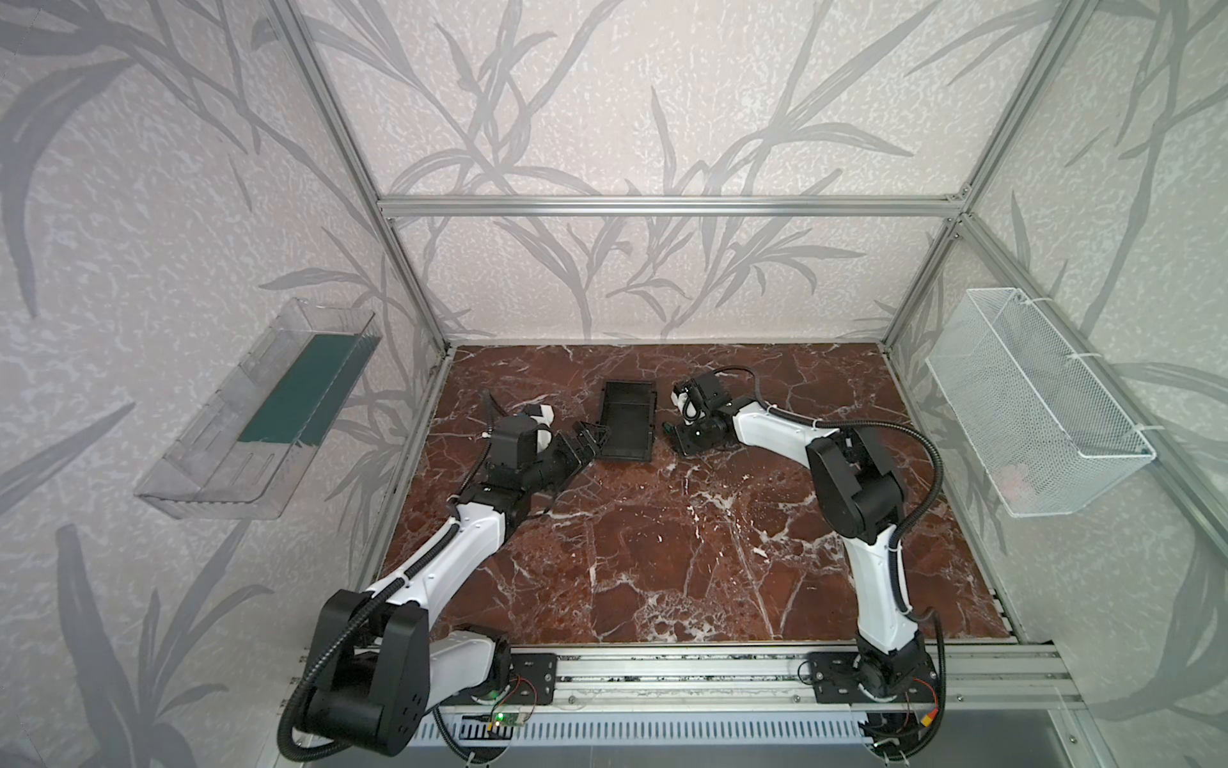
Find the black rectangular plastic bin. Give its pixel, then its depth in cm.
(606, 439), 80.4 cm
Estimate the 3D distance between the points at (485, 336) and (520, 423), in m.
0.658
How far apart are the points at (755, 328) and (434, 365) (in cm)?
85.8
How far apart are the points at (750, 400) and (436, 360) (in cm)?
89.0
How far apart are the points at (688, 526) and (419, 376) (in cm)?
76.7
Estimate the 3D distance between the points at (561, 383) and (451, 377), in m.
0.275
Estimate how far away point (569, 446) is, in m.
0.755
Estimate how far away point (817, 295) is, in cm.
117.6
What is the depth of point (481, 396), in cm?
113.0
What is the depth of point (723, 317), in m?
1.225
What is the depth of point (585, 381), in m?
1.158
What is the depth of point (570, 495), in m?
0.962
